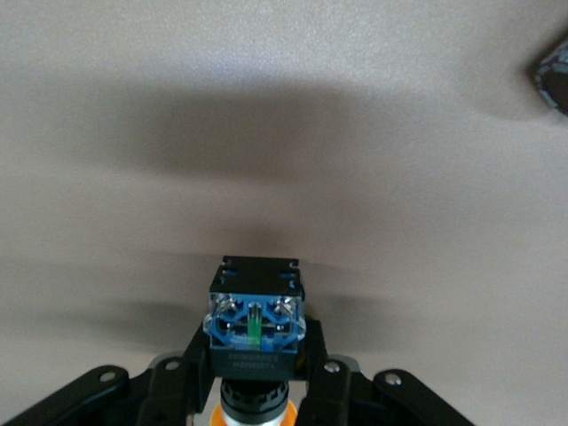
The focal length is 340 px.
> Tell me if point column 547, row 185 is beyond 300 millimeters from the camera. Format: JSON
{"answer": false}
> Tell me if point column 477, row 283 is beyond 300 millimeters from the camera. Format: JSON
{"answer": false}
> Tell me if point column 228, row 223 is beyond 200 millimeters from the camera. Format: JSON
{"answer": false}
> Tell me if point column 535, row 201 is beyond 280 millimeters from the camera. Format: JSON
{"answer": false}
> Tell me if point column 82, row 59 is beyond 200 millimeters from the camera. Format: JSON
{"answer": false}
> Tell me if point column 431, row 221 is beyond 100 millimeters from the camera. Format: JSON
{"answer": true}
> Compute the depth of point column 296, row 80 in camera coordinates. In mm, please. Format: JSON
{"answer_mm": 121}
